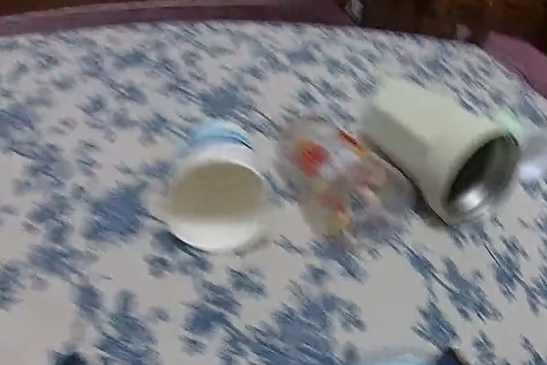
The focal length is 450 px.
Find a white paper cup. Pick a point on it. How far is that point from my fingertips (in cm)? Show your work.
Where the fingertips would meet: at (261, 349), depth ≈ 13.1 cm
White paper cup: at (217, 203), depth ≈ 28.9 cm
Forward = object depth - fingertip depth = 28.9 - 13.1 = 15.8 cm
Right of the fingertips ≈ -2.9 cm
Down from the fingertips ≈ -5.4 cm
Distance = sqrt(forward^2 + right^2 + down^2) = sqrt(15.8^2 + (-2.9)^2 + (-5.4)^2) = 16.9 cm
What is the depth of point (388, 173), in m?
0.294
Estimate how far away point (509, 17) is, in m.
1.354
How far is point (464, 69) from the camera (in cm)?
66.3
